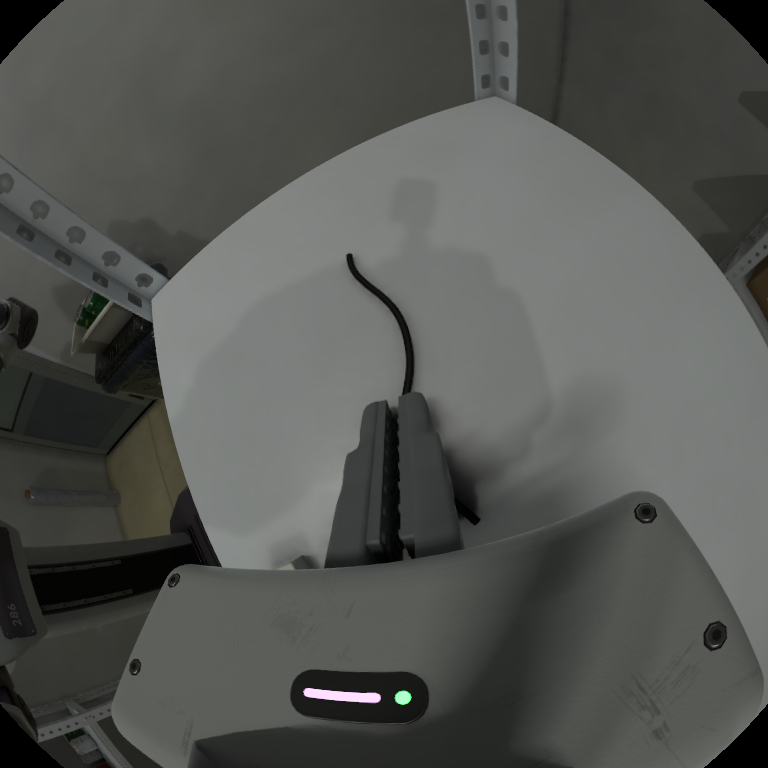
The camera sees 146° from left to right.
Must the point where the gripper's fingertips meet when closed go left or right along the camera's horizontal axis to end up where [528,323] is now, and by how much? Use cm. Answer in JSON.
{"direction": "right", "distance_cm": 6.3}

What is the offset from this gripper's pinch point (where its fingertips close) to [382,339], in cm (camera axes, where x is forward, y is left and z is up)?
(0.3, 0.8, 2.9)

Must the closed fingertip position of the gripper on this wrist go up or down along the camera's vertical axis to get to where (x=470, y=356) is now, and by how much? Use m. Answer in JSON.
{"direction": "up", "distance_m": 0.020}

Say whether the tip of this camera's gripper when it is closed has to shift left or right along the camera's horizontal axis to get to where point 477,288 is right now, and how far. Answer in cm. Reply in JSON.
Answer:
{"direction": "right", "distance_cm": 4.1}

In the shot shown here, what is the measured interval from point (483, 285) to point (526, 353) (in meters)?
0.042

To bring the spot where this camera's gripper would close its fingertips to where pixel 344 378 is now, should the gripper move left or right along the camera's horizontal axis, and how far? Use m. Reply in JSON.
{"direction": "left", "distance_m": 0.027}

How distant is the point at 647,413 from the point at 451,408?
10.4 cm

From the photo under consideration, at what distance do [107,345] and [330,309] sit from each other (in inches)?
34.86

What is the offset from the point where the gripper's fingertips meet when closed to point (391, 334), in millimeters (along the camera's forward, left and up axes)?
(2, 4, 32)

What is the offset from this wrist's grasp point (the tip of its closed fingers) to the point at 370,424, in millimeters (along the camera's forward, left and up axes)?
(-36, 12, -8)

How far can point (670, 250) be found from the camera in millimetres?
121

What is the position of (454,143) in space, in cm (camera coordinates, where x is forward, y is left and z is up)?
(17.7, -5.5, 18.7)

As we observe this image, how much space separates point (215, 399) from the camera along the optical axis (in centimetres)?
16.4

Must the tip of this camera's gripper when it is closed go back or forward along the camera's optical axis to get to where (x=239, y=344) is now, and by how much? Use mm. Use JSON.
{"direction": "forward", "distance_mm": 23}

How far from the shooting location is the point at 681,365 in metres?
0.108

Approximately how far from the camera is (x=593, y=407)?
0.385 ft

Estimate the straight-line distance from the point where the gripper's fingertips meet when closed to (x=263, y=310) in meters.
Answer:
0.100

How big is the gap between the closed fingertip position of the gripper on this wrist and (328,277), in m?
0.082

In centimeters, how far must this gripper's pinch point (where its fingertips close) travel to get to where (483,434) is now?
4.4

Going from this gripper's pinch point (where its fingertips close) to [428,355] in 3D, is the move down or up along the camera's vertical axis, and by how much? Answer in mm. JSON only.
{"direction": "up", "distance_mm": 21}
